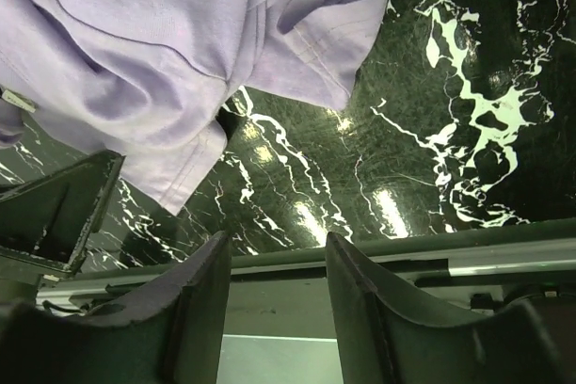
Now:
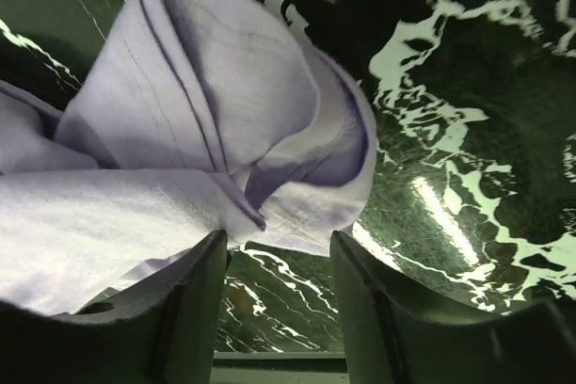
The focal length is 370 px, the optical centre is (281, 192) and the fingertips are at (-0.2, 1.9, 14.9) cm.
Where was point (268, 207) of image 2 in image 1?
[298, 29]
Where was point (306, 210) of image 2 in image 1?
[326, 41]
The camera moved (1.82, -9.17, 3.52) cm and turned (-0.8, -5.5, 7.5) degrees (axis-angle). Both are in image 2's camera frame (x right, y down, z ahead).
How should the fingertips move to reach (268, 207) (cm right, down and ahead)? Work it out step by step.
In image 1: (298, 29)
Lens distortion: small
With the camera's turn undone = (298, 29) rotated by (0.8, 5.5, -7.5) degrees = (312, 19)
Parallax in y = 19 − 207 = -188 px
Pixels from centre = 19 − 192 = -173 px
Depth = (focal length × move down − pixels from centre × move ahead) ÷ parallax = (370 × (-9.17) − (-173) × 3.52) ÷ (-188) = (-3392.9 − (-608.96)) ÷ (-188) = -2783.94 ÷ (-188) = 14.8 cm
Right of the camera = (x − centre x) × depth ÷ focal length = (268 − 281) × 14.8 ÷ 370 = -0.5 cm
Down from the camera = (y − centre y) × depth ÷ focal length = (207 − 192) × 14.8 ÷ 370 = 0.6 cm
Offset = (right, down, depth) − fingertips = (-0.5, 0.6, 14.8) − (-0.2, 1.9, 14.9) = (-0.3, -1.3, -0.1) cm
Between the fingers? maybe
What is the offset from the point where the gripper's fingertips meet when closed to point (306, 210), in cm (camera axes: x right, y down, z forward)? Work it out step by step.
In image 1: (326, 41)
Lens distortion: small
With the camera's turn undone = (326, 41) rotated by (0.8, 5.5, -7.5) degrees = (342, 26)
Parallax in y = 26 − 210 = -184 px
Pixels from centre = 26 − 192 = -166 px
Depth = (focal length × move down − pixels from centre × move ahead) ÷ parallax = (370 × (-9.17) − (-166) × 3.52) ÷ (-184) = (-3392.9 − (-584.32)) ÷ (-184) = -2808.58 ÷ (-184) = 15.3 cm
Right of the camera = (x − centre x) × depth ÷ focal length = (306 − 281) × 15.3 ÷ 370 = 1.0 cm
Down from the camera = (y − centre y) × depth ÷ focal length = (210 − 192) × 15.3 ÷ 370 = 0.7 cm
Offset = (right, down, depth) − fingertips = (1.0, 0.7, 15.3) − (-0.2, 1.9, 14.9) = (1.2, -1.2, 0.4) cm
Between the fingers? maybe
